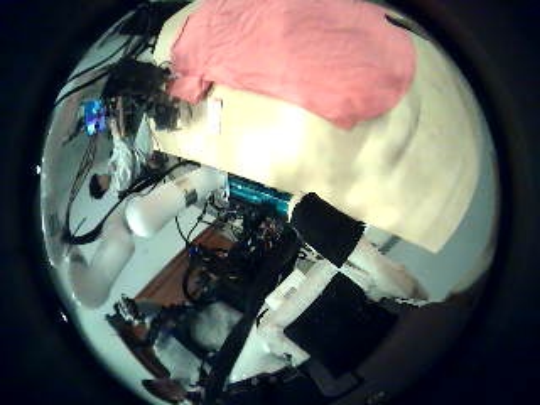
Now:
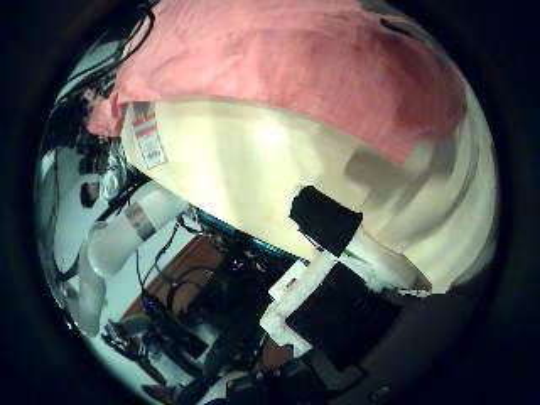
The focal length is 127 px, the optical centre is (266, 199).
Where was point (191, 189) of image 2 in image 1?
[242, 162]
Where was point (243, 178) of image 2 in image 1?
[287, 150]
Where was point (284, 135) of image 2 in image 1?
[311, 129]
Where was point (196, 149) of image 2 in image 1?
[257, 134]
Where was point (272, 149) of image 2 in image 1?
[305, 135]
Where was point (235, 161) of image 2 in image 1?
[284, 140]
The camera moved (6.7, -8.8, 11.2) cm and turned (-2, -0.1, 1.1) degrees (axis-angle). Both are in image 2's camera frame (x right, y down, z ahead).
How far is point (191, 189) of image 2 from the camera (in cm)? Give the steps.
Same point in image 1: (242, 162)
Lens distortion: too large to triangulate
Estimated depth ≈ 20.1 cm
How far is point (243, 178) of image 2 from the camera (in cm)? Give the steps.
Same point in image 1: (287, 150)
Lens distortion: small
Without the rotation = (287, 150) rotated by (2, 0.1, -1.1) degrees = (287, 144)
Disparity in x = 287 − 243 = 44 px
Pixels from centre = 287 − 266 = 21 px
Depth = (focal length × move right − pixels from centre × move ahead) ÷ disparity = (127 × 6.7 − 21 × 11.2) ÷ 44 = (850.9 − 235.2) ÷ 44 = 615.7 ÷ 44 = 14.0 cm
